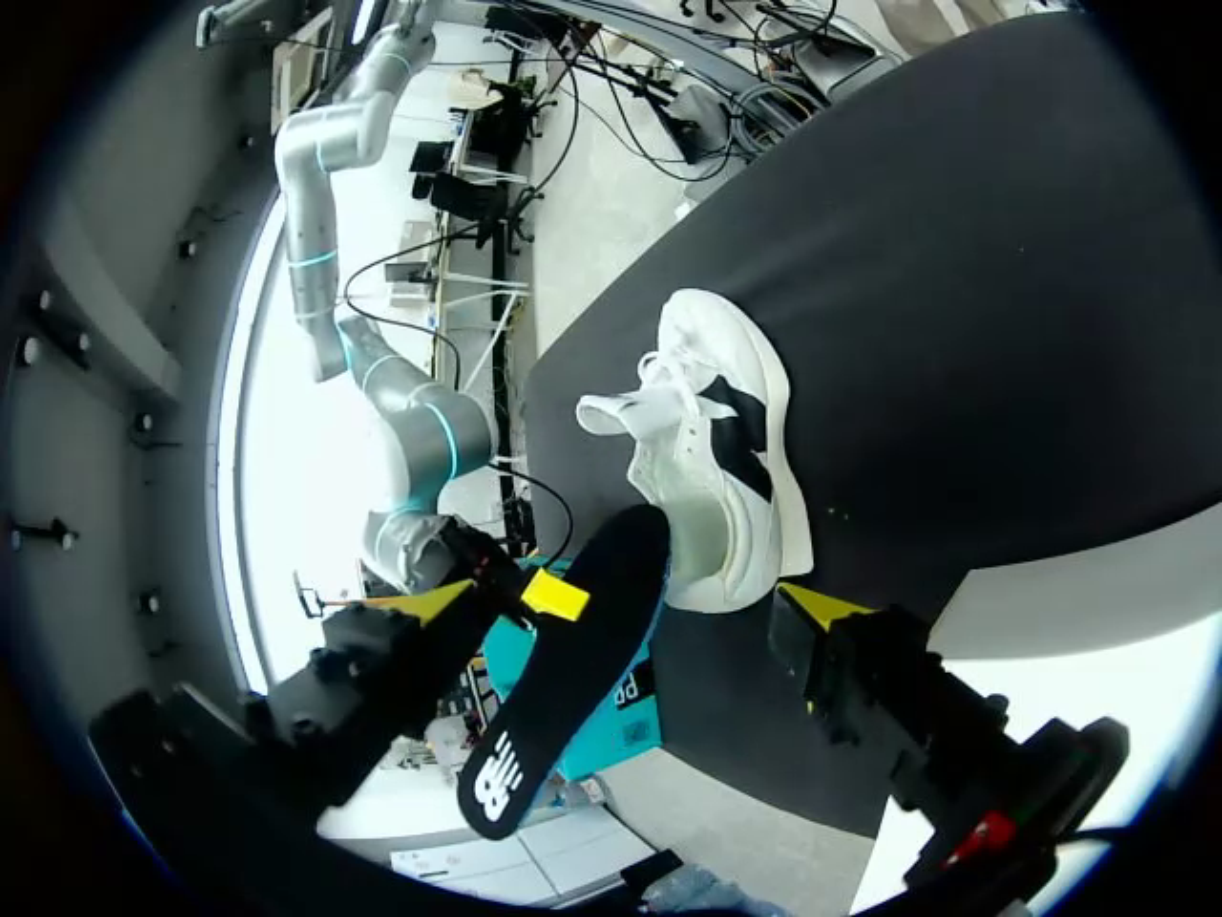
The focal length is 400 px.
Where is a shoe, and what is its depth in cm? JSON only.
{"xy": [701, 419], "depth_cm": 29.3}
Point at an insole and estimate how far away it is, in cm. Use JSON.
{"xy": [579, 660], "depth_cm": 21.4}
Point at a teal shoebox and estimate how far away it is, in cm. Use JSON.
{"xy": [621, 726], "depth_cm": 45.7}
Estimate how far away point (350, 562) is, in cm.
249.7
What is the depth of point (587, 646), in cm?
21.9
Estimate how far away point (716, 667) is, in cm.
39.9
